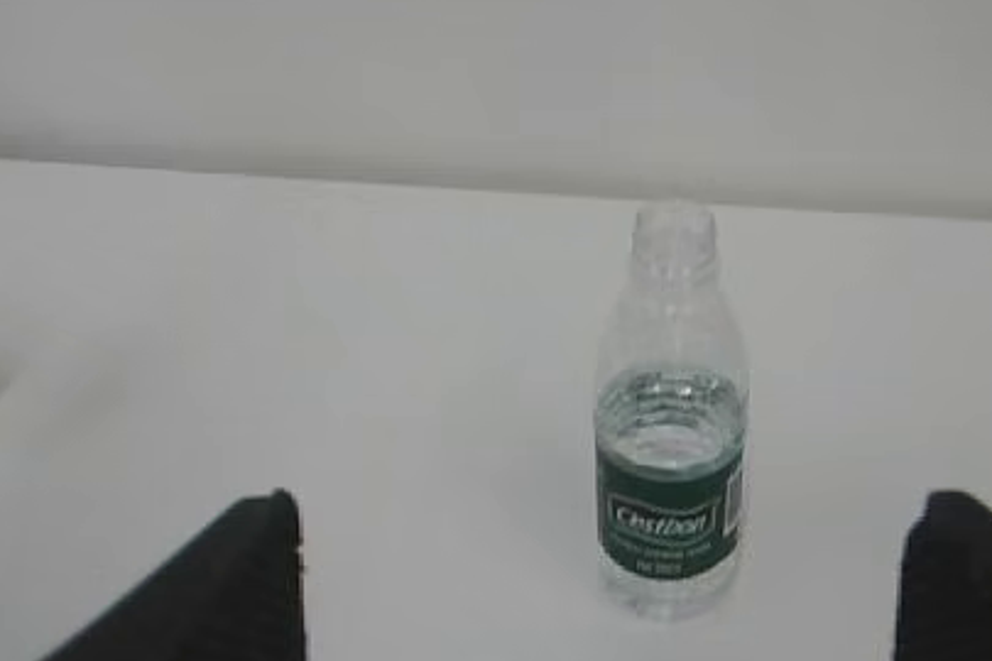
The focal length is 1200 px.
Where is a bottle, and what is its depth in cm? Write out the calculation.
Pixel: (672, 410)
Edge pixels: (596, 410), (745, 410)
Apparent size = 745 - 596 = 149 px
Real size ~ 5.6 cm
Depth = focal length * real size / apparent size = 1200 * 5.6 / 149 = 45.1 cm
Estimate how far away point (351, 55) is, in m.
0.757
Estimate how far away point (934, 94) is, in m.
0.706
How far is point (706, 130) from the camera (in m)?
0.746
